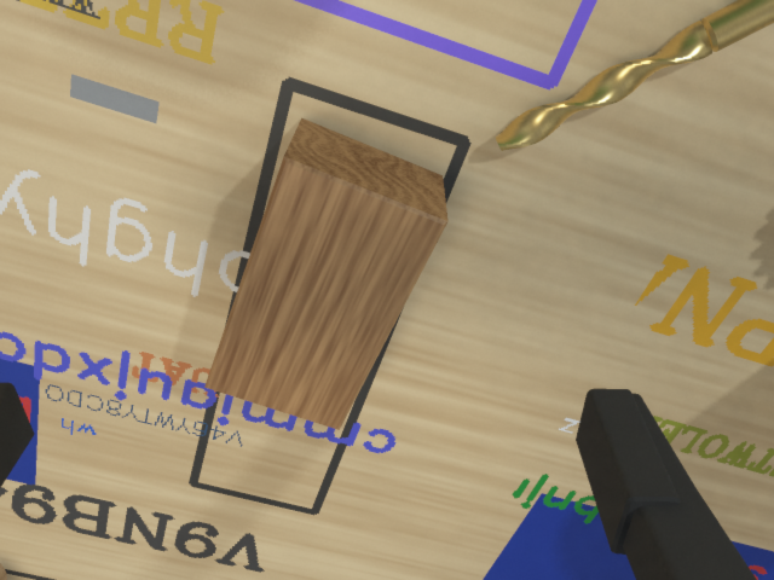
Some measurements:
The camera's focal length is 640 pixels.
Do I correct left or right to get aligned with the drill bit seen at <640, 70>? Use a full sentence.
To center on the drill bit seen at <640, 70>, the arm must translate right.

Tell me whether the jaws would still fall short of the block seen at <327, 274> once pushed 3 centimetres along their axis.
yep

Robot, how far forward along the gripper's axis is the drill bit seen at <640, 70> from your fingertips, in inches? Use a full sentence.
To be level with the drill bit seen at <640, 70>, the gripper must still advance 2.7 inches.

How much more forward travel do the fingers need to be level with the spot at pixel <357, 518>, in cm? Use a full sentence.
The forward offset of the spot at pixel <357, 518> from the gripper's fingertips along the gripper's axis is 7.4 centimetres.

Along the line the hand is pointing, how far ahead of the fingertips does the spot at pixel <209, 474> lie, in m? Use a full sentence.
Along the gripper's pointing direction, the spot at pixel <209, 474> lies ahead of the fingertips by 0.076 metres.

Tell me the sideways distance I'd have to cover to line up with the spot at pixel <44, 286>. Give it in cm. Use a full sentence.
Centering the tool tip on the spot at pixel <44, 286> calls for a sideways translation of 9.2 centimetres to the left.

